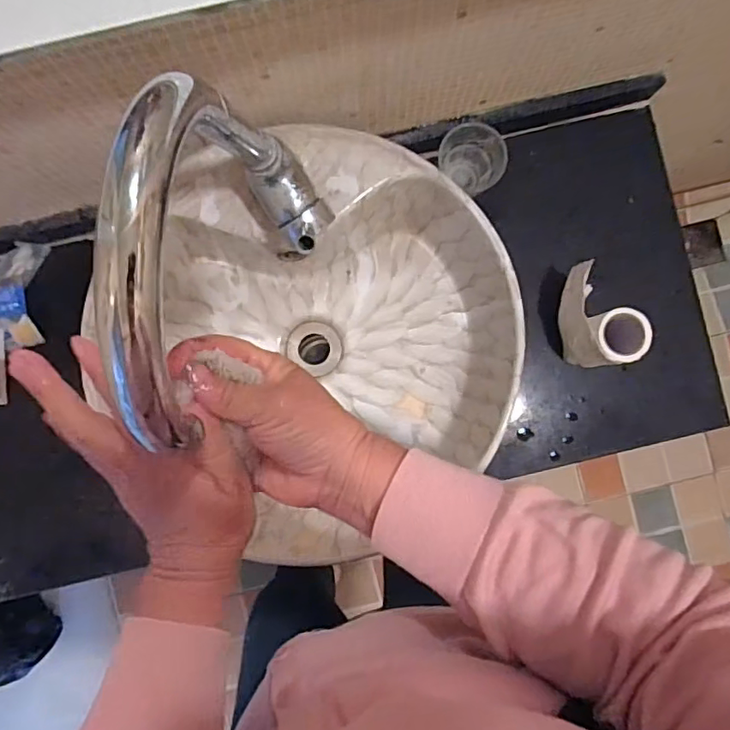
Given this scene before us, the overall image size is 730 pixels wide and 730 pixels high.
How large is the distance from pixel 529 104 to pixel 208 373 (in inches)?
19.70

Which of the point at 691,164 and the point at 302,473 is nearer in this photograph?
the point at 302,473

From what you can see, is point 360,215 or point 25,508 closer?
point 360,215

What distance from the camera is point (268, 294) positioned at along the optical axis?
0.60 m

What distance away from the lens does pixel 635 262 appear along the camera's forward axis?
64.1cm

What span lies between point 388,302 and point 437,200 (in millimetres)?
123

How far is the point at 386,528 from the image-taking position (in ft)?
1.02

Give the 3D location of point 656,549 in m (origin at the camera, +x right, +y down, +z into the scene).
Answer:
(0.147, 0.093, 0.282)

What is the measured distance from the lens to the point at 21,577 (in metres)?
0.64

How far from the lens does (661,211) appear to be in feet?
2.12

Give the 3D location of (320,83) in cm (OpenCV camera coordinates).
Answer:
(-3.8, -24.4, 48.4)

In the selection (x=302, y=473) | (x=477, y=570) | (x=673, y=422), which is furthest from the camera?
(x=673, y=422)

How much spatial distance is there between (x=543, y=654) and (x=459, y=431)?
0.962 feet

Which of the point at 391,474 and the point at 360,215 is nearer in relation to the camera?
the point at 391,474

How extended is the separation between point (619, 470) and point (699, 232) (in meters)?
0.59

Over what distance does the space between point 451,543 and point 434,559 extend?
15 mm

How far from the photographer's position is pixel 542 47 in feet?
1.71

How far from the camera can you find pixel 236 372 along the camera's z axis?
318 millimetres

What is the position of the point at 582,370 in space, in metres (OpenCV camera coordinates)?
(0.248, 0.006, 0.639)

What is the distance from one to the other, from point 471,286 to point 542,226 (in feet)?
0.58

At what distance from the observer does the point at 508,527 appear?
0.952 feet

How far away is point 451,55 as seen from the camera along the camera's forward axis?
49.1 cm

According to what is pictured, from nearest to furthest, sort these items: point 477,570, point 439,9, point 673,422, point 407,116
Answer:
point 477,570, point 439,9, point 407,116, point 673,422
